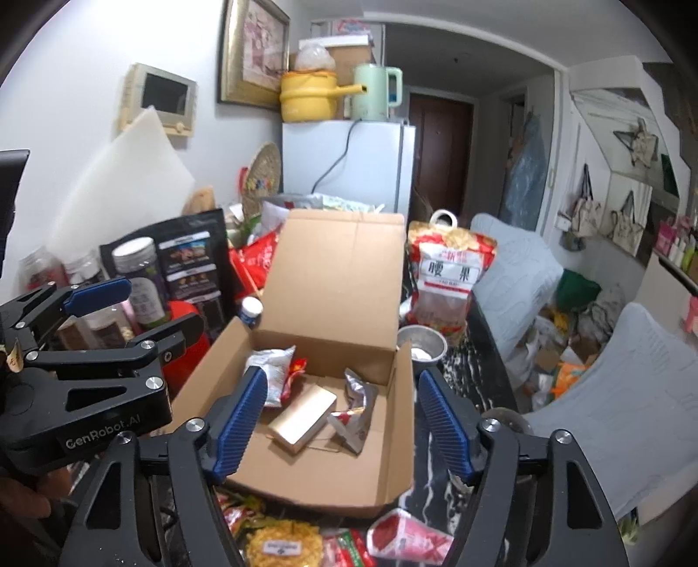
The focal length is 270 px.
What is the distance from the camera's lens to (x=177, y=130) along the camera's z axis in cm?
44.0

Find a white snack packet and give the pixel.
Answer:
(271, 371)

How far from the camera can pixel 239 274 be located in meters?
0.436

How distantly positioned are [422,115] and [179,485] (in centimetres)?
400.5

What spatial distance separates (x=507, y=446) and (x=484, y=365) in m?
0.480

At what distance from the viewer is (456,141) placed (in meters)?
2.999

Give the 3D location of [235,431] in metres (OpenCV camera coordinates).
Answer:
(-0.041, 0.050, 0.086)

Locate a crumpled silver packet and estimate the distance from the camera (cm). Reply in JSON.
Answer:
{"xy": [356, 415], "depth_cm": 34.0}

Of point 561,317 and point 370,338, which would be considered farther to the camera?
point 561,317

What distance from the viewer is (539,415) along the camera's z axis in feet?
1.760

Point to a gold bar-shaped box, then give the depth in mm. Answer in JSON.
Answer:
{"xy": [303, 419], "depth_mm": 338}

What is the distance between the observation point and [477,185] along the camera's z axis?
3.014m

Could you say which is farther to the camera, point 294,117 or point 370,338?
point 294,117

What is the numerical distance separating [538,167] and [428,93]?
2201mm

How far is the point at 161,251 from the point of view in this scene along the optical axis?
1.160 feet

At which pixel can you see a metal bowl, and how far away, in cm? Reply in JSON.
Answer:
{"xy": [421, 345], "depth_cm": 50.6}

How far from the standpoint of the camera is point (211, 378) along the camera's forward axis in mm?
316

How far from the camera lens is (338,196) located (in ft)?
3.291

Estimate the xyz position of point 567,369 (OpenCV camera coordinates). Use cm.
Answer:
(118.9, 38.2, 102.0)

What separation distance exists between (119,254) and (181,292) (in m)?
0.159

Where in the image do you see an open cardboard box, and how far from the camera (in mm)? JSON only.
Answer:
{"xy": [306, 471], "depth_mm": 306}

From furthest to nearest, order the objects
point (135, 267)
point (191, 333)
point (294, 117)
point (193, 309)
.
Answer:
point (294, 117)
point (193, 309)
point (135, 267)
point (191, 333)
